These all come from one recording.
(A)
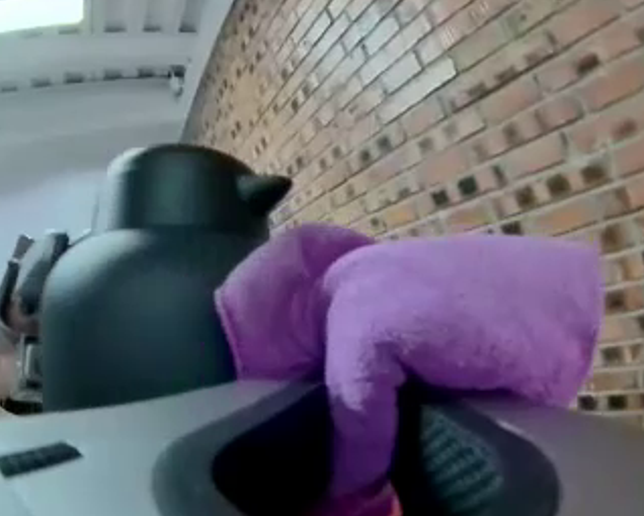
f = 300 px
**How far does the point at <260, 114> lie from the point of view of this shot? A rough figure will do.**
approx. 116cm

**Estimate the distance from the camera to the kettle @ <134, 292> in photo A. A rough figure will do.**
approx. 11cm

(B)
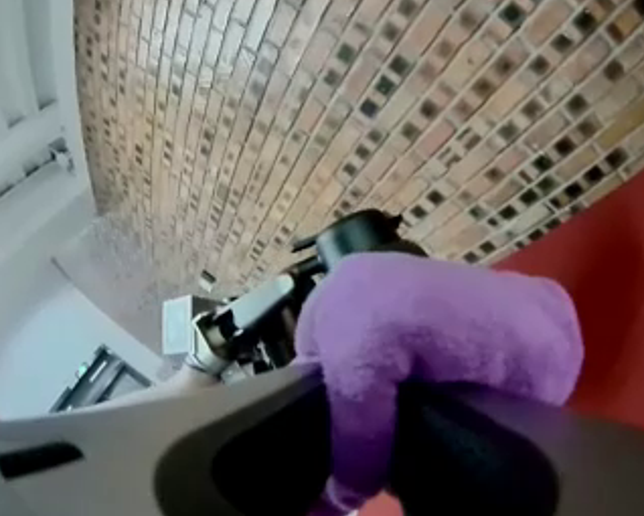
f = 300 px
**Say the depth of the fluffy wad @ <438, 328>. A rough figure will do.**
approx. 9cm

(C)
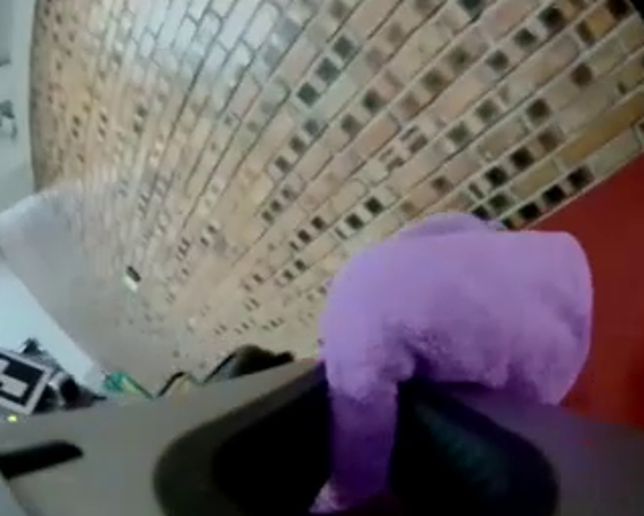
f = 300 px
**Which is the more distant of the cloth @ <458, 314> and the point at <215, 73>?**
the point at <215, 73>

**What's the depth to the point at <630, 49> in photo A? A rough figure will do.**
approx. 26cm

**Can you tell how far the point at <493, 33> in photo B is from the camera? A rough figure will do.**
approx. 46cm

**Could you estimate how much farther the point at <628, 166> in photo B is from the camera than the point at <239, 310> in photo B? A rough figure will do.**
approx. 17cm

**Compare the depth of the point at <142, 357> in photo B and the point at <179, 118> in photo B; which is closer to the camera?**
the point at <179, 118> in photo B

